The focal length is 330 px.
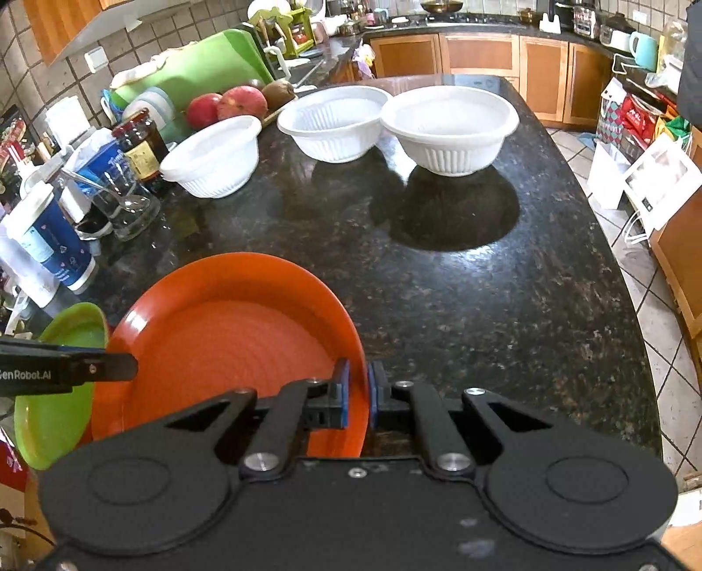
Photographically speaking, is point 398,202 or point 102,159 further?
point 102,159

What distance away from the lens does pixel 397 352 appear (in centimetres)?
19.9

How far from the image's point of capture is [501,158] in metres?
0.31

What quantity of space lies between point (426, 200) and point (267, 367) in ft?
0.66

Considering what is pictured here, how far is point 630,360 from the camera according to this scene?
0.16 m

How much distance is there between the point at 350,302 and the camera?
22.9 cm

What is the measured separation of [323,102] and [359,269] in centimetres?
24.2

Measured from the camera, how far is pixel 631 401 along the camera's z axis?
0.468ft

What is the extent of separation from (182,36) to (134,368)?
159.0cm

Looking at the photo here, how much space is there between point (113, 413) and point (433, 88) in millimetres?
396

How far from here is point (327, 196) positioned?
0.32 metres

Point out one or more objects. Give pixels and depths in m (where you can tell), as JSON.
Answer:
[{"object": "green plate", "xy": [48, 421]}, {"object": "orange plate", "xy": [228, 333], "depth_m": 0.180}]

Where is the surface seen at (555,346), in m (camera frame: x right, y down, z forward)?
(0.123, 0.035, 0.179)

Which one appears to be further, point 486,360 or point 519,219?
point 519,219

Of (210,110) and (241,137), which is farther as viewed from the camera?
(210,110)

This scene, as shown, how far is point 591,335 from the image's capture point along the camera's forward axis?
176mm

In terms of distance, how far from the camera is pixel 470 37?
1.71m

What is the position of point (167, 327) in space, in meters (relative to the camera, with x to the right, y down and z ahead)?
(-0.126, 0.025, 0.188)
